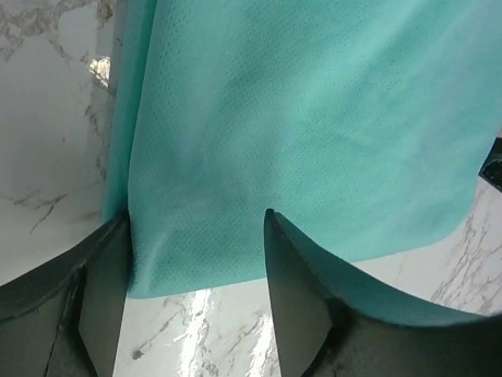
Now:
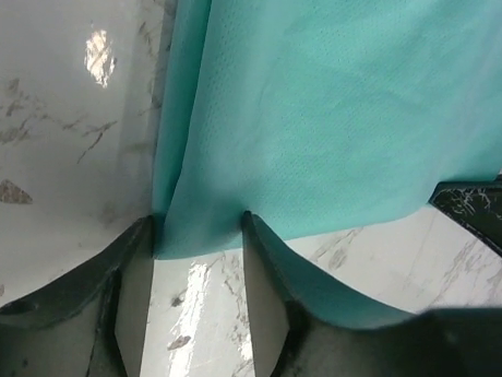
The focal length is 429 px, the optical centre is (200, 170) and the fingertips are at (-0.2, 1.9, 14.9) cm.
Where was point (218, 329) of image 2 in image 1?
out of view
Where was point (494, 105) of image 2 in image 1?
[461, 146]
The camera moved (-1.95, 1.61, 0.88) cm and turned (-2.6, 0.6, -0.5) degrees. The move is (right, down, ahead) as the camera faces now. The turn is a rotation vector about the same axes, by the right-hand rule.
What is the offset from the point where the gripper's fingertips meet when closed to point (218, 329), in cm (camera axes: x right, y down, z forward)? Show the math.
Match in image 1: out of view, so can't triangulate
Depth by eye ≈ 19.8 cm
Right of the camera = (x - centre x) × depth / focal length = (218 - 200) × 19.8 / 429 = 0.8 cm
Down from the camera = (y - centre y) × depth / focal length = (329 - 170) × 19.8 / 429 = 7.3 cm
From the fingertips = (right, down, depth) - fingertips = (0.8, 7.3, 19.8) - (-0.2, 1.9, 14.9) = (1.0, 5.4, 4.9) cm
Between the fingers? no
